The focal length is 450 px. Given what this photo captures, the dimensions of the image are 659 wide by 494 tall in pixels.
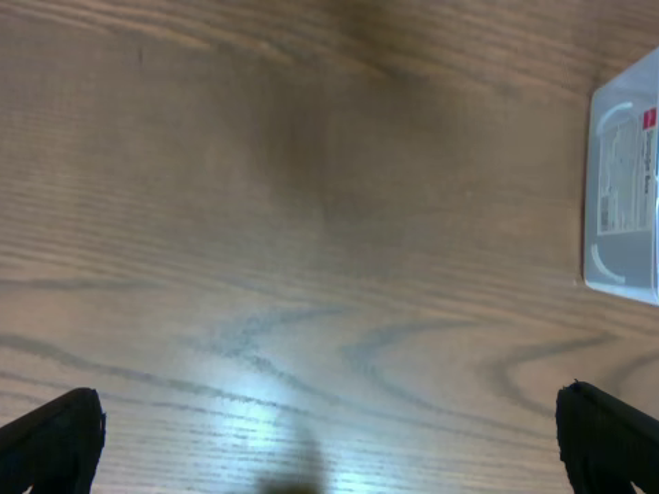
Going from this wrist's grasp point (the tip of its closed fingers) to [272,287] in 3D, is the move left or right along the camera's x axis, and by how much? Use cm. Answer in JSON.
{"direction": "left", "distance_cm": 4.5}

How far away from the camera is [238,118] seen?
339 mm

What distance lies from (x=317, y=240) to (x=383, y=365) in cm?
10.9

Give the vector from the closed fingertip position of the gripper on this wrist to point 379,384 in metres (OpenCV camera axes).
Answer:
(0.036, 0.072, 0.247)

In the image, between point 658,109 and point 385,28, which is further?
point 385,28

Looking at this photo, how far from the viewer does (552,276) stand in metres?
0.354

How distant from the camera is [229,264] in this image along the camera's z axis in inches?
13.22

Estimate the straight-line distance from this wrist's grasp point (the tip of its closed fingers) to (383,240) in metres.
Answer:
0.255

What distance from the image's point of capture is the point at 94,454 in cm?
9.4

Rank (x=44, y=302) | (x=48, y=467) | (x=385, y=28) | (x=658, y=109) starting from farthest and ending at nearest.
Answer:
1. (x=385, y=28)
2. (x=44, y=302)
3. (x=658, y=109)
4. (x=48, y=467)

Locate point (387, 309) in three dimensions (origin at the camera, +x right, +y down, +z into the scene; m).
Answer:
(0.045, 0.048, 0.344)

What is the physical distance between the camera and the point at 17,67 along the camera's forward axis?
328 millimetres

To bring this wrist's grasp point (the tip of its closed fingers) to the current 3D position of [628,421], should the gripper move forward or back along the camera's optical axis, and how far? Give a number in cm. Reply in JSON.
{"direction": "back", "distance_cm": 2.4}

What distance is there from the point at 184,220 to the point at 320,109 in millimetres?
133

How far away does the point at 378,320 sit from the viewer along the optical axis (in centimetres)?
34.3

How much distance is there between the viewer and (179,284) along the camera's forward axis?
0.333 m

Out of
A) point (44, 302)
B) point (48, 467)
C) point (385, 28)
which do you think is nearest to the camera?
point (48, 467)

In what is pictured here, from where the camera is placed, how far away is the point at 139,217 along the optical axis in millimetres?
332

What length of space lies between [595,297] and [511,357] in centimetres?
8.7

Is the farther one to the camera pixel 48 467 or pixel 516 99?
pixel 516 99

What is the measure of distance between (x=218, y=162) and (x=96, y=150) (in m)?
0.088

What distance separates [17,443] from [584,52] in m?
0.433

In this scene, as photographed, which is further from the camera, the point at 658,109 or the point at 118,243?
the point at 118,243

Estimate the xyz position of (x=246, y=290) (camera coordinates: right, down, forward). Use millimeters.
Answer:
(-62, 32, 336)

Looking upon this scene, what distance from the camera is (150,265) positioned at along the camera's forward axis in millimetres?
331

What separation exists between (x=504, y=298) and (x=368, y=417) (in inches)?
5.60

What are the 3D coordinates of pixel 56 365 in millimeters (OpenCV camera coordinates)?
(-196, 86, 325)
